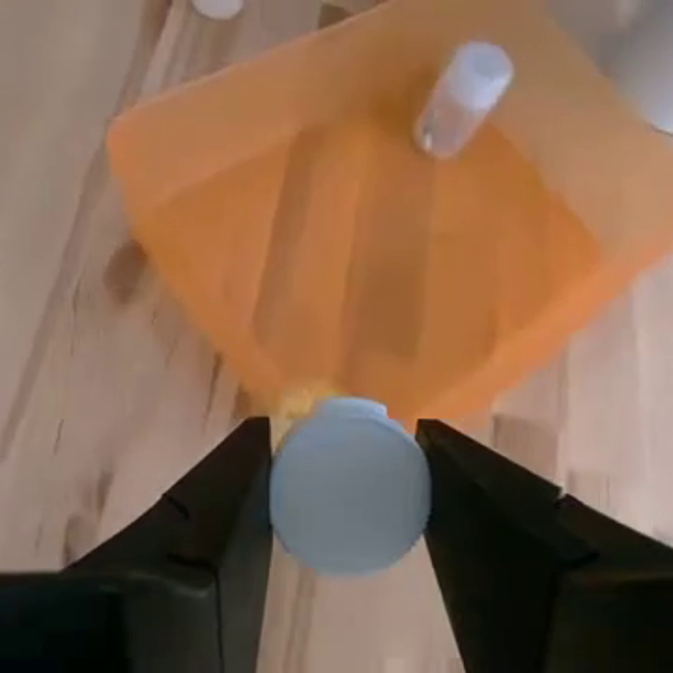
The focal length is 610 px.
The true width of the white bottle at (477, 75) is 0.03 meters.
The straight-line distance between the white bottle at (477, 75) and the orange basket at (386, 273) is 0.11 meters.
